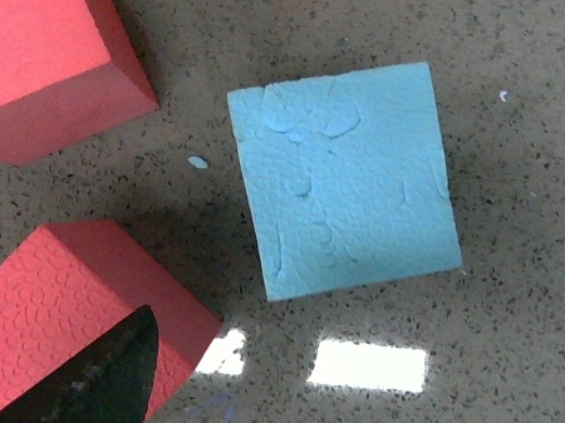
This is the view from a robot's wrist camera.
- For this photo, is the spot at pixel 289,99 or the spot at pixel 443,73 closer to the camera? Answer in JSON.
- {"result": "spot at pixel 289,99"}
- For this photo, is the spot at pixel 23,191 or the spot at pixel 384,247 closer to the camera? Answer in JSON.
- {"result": "spot at pixel 384,247"}
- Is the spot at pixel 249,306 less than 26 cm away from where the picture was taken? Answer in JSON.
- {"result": true}
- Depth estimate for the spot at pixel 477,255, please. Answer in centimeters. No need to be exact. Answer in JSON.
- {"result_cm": 20}
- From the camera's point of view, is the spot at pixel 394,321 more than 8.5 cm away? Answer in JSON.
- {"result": true}
